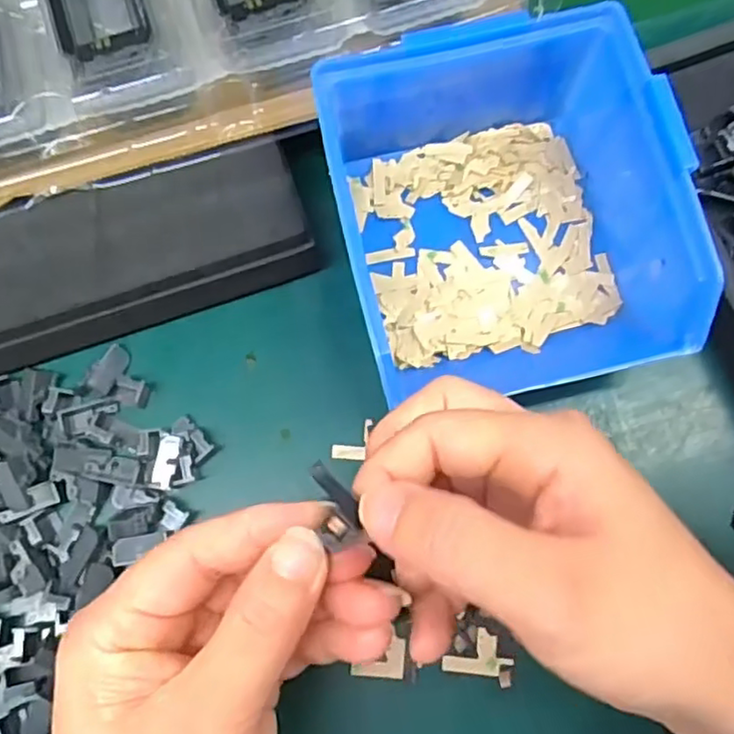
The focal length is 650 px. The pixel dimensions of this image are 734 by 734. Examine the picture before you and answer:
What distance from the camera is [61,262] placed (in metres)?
0.262

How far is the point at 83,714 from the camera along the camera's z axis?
0.556 ft

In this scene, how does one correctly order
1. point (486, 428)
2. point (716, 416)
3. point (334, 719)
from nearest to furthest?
point (486, 428), point (334, 719), point (716, 416)

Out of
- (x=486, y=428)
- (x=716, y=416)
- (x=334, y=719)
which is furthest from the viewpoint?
(x=716, y=416)

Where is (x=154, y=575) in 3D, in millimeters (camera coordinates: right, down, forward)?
(-58, 57, 180)

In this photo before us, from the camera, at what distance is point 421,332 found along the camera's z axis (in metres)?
0.276

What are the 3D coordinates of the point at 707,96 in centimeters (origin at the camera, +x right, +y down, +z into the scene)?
(15.2, -12.0, 28.9)

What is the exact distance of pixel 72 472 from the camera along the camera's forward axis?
266 mm

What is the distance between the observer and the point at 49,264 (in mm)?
263

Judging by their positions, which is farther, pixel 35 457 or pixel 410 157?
pixel 410 157

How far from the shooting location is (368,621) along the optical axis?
7.28 inches

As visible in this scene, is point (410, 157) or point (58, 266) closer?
point (58, 266)

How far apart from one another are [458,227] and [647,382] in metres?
0.106

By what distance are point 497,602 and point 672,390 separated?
6.57 inches

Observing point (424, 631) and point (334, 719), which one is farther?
point (334, 719)

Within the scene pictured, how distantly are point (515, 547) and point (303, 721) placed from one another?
0.146 m

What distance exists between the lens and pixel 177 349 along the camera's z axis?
28.5 centimetres

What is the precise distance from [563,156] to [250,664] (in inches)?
9.60

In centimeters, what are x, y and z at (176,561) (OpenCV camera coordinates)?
(-5.2, 5.4, 18.1)

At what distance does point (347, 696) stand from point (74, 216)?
21.9 cm

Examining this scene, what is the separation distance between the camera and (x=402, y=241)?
0.288 m

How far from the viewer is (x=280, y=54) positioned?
0.253 metres

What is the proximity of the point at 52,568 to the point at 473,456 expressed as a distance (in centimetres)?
18.2
